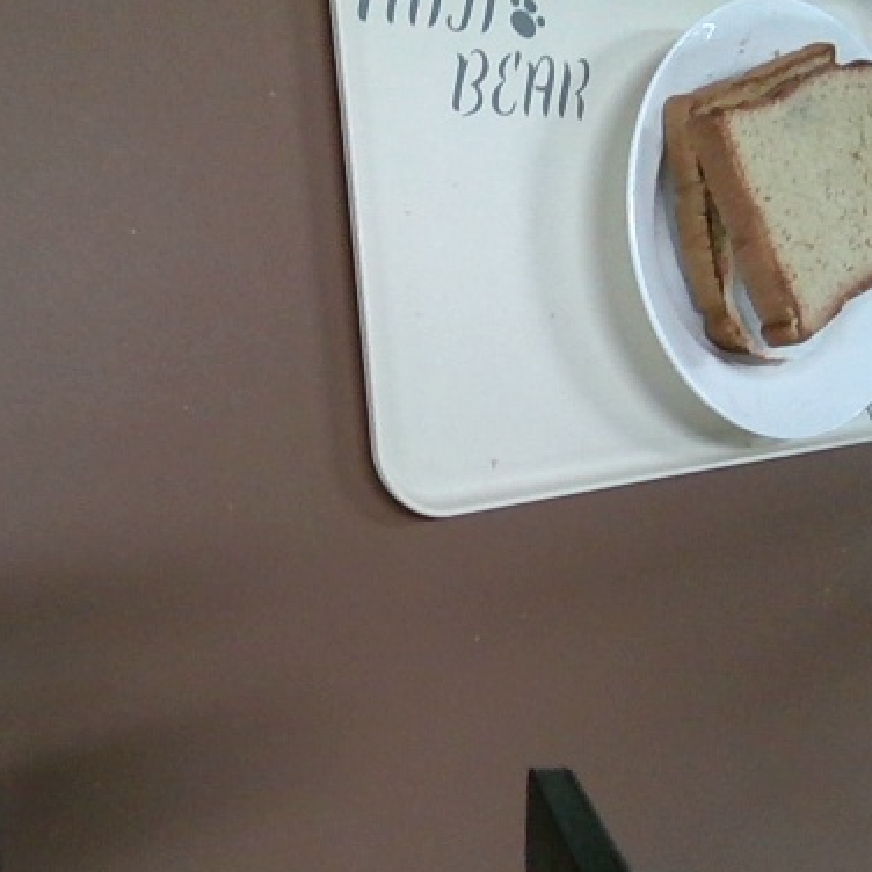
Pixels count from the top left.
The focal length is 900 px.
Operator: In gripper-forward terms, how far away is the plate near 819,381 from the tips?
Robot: 0.333 m
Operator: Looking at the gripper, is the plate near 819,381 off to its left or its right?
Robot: right
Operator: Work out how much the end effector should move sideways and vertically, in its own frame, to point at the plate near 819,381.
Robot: 0.283 m to the right, 0.070 m up
